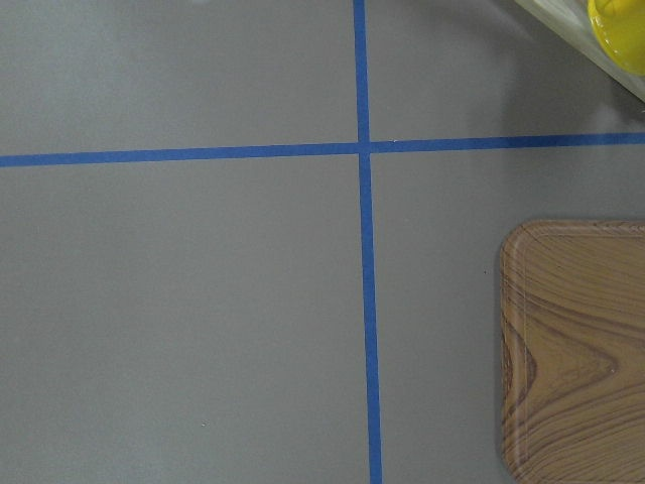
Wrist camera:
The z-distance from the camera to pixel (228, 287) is 40 cm.
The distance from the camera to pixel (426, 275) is 40 cm.
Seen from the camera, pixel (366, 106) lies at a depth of 41 cm.
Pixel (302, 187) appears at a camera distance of 40 cm.
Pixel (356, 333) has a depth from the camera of 39 cm.
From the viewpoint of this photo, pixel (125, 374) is 40 cm away.
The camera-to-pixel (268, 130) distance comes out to 41 cm.
